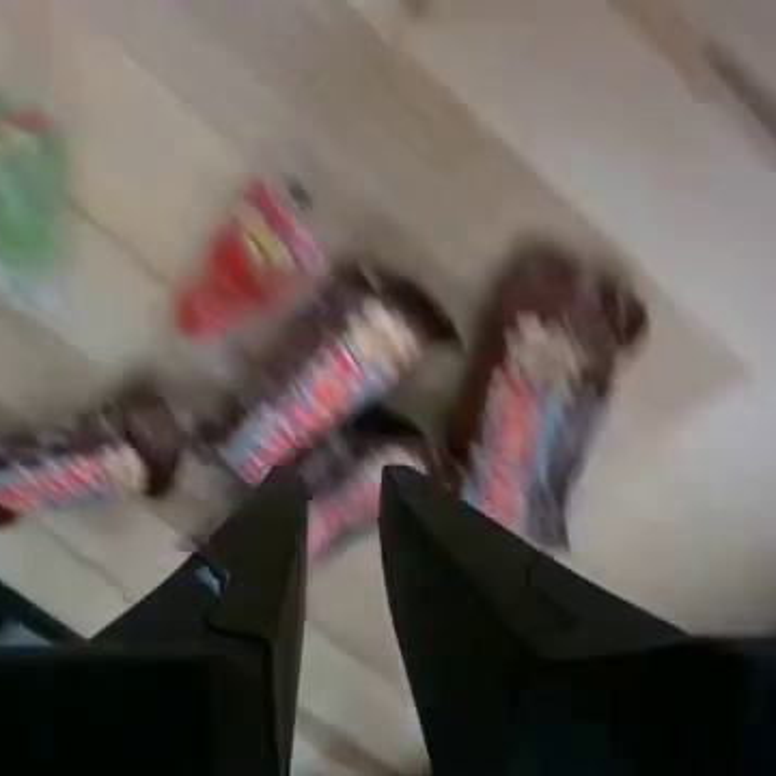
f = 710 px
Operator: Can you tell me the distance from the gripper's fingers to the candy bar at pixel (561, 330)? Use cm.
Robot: around 8.4 centimetres
